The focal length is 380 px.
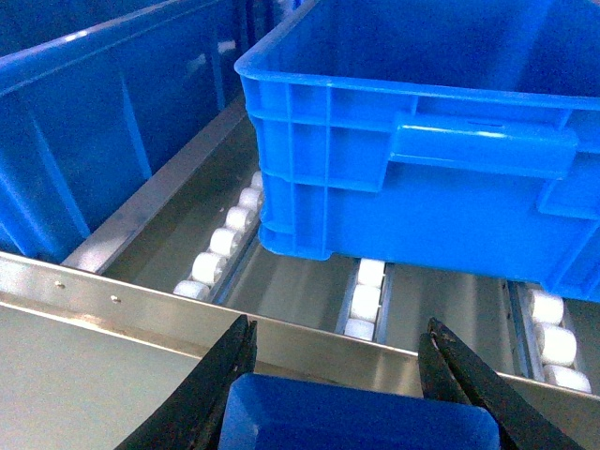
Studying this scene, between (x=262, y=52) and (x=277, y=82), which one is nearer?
(x=277, y=82)

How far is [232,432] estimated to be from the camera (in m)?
0.063

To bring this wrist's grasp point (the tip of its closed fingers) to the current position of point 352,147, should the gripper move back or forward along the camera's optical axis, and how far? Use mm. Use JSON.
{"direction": "forward", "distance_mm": 154}

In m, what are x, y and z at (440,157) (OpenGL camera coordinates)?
(0.081, 0.046, -0.230)

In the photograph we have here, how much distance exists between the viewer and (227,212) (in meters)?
0.418

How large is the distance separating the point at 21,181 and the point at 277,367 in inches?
9.48

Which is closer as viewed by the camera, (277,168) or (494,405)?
(494,405)

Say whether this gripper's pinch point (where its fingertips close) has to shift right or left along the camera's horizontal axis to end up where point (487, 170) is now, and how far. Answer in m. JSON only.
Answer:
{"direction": "right", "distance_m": 0.100}

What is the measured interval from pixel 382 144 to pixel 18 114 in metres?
0.253

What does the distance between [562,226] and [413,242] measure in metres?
0.103

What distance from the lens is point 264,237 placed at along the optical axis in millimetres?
335

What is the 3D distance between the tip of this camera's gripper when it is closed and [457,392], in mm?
34

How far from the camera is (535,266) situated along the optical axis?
29.9cm

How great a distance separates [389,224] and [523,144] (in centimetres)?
11.1

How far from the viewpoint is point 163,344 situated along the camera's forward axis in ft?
1.073

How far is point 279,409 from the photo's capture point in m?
0.062

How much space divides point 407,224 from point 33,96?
289mm

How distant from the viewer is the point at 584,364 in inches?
11.02

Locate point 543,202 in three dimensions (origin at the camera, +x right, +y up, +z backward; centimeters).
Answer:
(15.7, 2.1, -24.9)

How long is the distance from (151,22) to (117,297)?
266mm

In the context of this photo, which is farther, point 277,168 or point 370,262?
point 370,262

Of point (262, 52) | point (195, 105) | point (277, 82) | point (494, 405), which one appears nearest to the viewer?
point (494, 405)

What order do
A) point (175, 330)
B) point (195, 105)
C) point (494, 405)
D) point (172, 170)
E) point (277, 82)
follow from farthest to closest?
point (195, 105) → point (172, 170) → point (175, 330) → point (277, 82) → point (494, 405)

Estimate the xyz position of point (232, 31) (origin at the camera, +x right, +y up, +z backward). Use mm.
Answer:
(-108, 295, -548)

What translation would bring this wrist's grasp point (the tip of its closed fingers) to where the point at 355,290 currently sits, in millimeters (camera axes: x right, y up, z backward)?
(32, -26, -221)

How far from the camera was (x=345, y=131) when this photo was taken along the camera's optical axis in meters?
0.247

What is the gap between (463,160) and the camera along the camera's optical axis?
22.7cm
